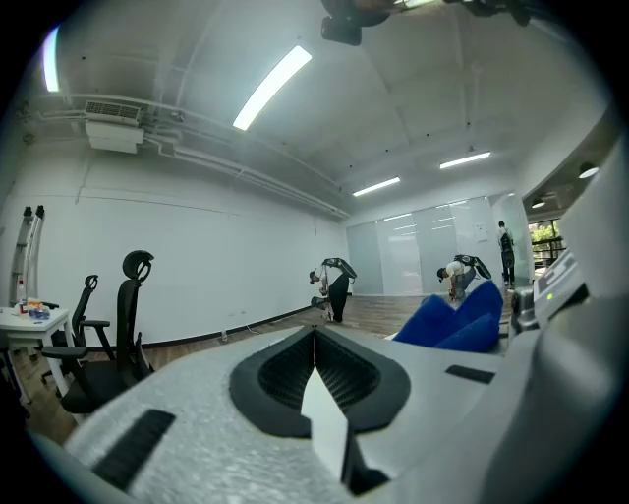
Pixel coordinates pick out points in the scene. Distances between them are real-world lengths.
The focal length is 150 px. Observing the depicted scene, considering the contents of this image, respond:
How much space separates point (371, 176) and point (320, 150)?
1.89m

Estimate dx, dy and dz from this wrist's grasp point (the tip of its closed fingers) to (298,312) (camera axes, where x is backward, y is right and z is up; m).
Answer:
(-3.333, -0.471, -1.431)

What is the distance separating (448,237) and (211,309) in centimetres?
555.5

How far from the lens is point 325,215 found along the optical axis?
477.6cm

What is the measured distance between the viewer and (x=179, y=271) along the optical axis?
181.3 centimetres

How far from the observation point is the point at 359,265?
4.88 meters

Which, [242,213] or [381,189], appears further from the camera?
[381,189]

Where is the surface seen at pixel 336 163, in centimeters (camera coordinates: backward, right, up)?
(-372.9, 53.0, 241.3)

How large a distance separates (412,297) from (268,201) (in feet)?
14.46

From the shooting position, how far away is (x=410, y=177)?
384.7 cm

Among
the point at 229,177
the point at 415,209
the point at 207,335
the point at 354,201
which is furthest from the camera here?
the point at 354,201

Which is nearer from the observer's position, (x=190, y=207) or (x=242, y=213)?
(x=190, y=207)

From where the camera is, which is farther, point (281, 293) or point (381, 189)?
point (381, 189)

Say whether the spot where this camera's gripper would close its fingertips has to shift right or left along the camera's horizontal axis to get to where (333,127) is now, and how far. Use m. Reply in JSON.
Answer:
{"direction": "right", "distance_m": 0.330}

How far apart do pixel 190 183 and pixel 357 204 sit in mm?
4735

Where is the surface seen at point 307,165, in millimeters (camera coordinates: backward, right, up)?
(-2689, -201, 1689)

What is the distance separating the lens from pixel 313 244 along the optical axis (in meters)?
4.16

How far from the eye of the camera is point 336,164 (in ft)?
12.37

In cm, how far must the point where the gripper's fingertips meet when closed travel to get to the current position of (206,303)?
279.4

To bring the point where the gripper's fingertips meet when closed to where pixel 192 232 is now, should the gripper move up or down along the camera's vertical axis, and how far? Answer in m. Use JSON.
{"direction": "up", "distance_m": 0.362}

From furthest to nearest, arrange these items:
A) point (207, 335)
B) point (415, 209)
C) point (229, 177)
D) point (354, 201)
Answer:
point (354, 201), point (415, 209), point (229, 177), point (207, 335)

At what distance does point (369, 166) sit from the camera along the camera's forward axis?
3.65 m

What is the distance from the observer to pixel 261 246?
2994mm

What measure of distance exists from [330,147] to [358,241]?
9.900ft

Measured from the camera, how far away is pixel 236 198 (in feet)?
8.74

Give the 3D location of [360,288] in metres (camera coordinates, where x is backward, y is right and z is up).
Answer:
(-4.784, 1.432, -1.252)

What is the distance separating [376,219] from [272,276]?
3579 mm
